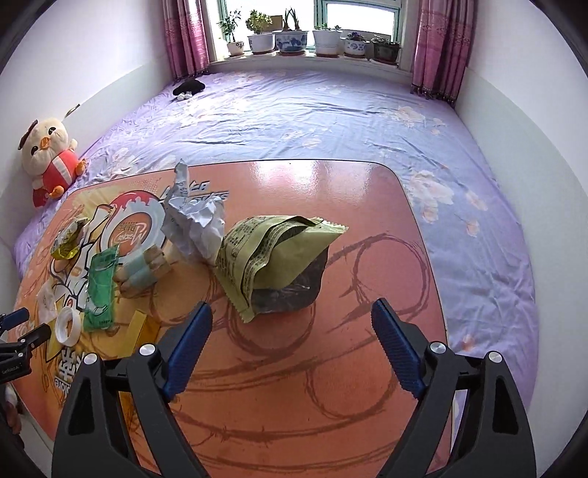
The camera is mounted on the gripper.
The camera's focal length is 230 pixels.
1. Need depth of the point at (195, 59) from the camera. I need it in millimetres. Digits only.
1189
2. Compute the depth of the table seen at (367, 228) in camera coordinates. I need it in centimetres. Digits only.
18.6
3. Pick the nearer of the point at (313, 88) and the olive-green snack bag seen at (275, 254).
olive-green snack bag seen at (275, 254)
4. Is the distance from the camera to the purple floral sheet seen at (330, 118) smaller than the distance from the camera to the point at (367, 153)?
No
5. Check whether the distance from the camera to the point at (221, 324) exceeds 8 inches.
No
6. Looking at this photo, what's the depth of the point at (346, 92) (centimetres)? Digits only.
102.6
